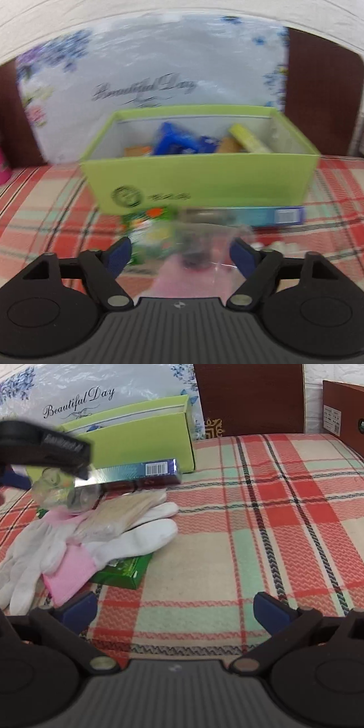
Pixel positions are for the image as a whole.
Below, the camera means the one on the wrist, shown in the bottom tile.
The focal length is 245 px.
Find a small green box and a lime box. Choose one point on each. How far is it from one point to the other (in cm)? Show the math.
Small green box: pixel (124, 571), depth ≈ 19.5 cm
Lime box: pixel (134, 432), depth ≈ 29.9 cm
Gap in the image plane ≈ 16.4 cm
Depth gap = 29.9 - 19.5 = 10.4 cm
Straight-line distance = sqrt(gap in the image plane^2 + depth gap^2) = sqrt(16.4^2 + 10.4^2) = 19.4 cm
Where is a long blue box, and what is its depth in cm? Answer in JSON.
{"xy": [138, 474], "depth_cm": 30.0}
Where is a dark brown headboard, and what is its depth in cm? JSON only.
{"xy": [246, 377], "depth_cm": 36.5}
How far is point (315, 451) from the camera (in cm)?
33.0
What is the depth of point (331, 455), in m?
0.312
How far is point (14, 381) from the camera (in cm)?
37.2
